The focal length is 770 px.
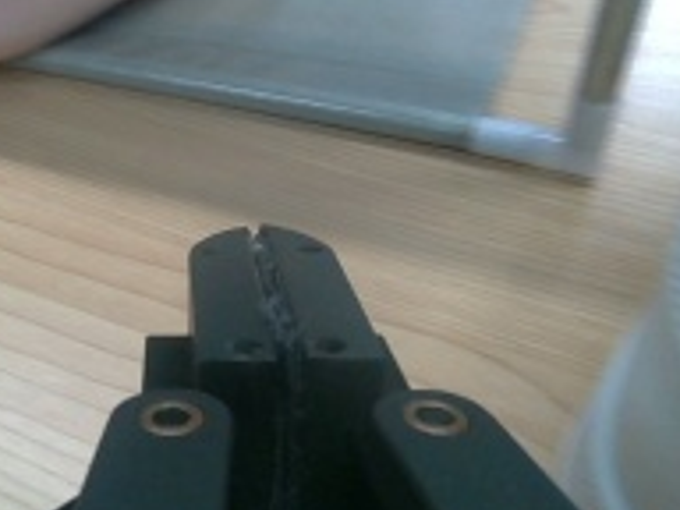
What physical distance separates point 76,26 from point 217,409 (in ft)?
0.810

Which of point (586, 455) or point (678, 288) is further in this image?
point (586, 455)

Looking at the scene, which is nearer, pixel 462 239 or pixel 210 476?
pixel 210 476

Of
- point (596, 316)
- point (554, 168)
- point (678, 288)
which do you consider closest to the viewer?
point (678, 288)

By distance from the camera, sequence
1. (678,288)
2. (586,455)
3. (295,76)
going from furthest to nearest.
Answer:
(295,76), (586,455), (678,288)

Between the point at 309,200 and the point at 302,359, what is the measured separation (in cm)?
15.5

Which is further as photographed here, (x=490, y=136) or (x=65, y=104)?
(x=65, y=104)

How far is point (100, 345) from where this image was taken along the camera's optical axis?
201 mm

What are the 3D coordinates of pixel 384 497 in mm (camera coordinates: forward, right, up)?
(71, 4, -22)

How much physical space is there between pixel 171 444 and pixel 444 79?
8.32 inches

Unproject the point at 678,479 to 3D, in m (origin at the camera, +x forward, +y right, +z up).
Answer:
(0.116, 0.045, -0.031)

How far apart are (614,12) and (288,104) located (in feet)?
0.325

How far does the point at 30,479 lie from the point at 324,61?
0.167 m

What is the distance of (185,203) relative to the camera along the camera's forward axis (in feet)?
0.767

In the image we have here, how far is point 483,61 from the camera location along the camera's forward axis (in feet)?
0.872

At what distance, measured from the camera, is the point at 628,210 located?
227mm

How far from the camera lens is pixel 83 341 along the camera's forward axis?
0.203 metres

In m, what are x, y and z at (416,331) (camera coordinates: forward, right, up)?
(0.203, 0.018, -0.019)

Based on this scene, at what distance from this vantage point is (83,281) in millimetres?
216

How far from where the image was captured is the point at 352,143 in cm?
24.8

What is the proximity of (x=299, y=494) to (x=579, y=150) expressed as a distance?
171 mm

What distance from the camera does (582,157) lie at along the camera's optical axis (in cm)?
22.9

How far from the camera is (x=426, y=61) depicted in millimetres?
266
